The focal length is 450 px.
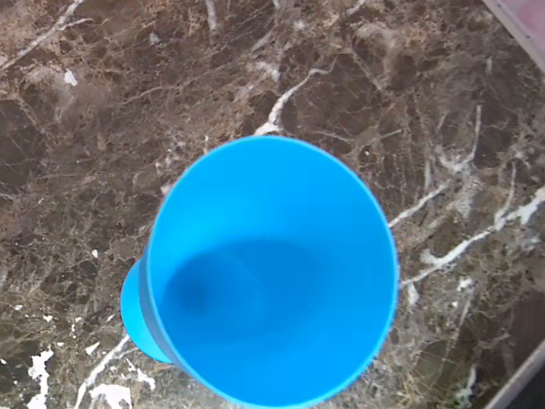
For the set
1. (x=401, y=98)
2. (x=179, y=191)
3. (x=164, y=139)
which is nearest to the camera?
(x=179, y=191)

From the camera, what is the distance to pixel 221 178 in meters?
0.174

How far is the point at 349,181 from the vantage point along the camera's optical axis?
0.171m

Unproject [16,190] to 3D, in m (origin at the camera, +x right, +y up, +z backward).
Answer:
(-0.170, 0.012, -0.274)

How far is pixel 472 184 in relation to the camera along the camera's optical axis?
1.345 feet

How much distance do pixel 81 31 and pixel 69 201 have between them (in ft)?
0.388

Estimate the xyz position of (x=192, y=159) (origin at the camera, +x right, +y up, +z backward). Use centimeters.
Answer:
(-5.8, 3.0, -32.9)

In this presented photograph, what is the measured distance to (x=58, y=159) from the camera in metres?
0.290

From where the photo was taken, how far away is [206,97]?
344mm

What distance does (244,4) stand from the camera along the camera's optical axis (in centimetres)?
37.4

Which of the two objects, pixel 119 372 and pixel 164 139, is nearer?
pixel 119 372

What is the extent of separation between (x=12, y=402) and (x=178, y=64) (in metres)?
0.253

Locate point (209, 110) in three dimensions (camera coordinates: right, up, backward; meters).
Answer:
(-0.048, 0.064, -0.343)

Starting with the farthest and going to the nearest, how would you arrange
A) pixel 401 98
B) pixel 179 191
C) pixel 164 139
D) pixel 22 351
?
1. pixel 401 98
2. pixel 164 139
3. pixel 22 351
4. pixel 179 191

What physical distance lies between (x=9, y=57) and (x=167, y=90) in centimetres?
11.5

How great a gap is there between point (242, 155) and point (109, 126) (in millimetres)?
182

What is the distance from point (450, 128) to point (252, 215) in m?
0.257

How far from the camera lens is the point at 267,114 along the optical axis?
14.15 inches

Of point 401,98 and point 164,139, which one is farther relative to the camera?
point 401,98

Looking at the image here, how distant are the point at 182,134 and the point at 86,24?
4.03 inches

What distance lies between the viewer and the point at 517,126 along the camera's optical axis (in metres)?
0.438

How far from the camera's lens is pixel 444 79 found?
42.3 cm
